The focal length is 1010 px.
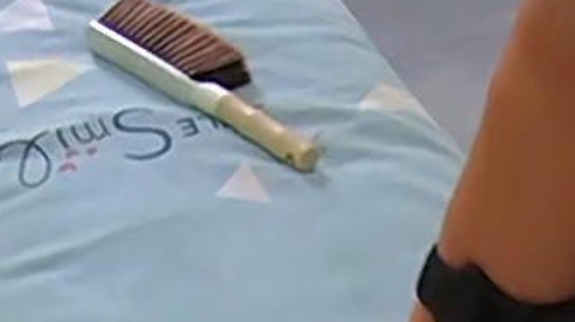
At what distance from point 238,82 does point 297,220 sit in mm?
228

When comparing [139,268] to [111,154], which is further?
[111,154]

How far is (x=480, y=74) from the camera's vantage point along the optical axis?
2.599m

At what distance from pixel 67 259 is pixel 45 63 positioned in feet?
1.134

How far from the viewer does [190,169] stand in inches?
37.68

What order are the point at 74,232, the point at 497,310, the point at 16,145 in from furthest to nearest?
1. the point at 16,145
2. the point at 74,232
3. the point at 497,310

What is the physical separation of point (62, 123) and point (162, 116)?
0.103 meters

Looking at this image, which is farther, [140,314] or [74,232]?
[74,232]

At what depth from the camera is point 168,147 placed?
0.980 metres

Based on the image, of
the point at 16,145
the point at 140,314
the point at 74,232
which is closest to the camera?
the point at 140,314

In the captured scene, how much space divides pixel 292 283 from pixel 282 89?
0.939 ft

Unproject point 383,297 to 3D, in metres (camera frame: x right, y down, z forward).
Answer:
(0.078, 0.112, 0.823)

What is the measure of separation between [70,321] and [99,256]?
0.080 metres

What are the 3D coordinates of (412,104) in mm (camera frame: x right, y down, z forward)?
(127, -58, 1035)

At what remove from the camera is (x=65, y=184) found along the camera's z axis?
957mm

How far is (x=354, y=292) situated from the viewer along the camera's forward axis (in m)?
0.821

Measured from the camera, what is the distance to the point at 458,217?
1.444ft

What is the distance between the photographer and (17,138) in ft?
3.312

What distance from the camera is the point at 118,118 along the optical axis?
101.9 cm

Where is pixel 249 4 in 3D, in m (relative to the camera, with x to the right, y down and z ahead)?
(-0.044, -0.184, 1.194)

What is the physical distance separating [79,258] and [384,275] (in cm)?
26.3

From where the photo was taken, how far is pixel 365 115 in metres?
1.011

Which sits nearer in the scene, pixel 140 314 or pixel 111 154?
pixel 140 314
